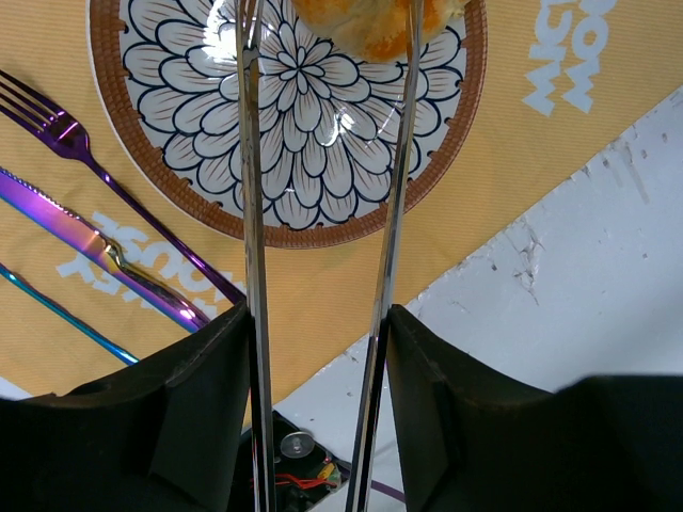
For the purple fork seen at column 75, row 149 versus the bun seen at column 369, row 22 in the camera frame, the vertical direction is down.
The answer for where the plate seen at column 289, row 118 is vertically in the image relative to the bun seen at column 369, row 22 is down.
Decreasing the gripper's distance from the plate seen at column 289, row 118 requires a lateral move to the left.
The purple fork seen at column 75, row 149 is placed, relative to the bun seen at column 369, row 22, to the left in this shot.
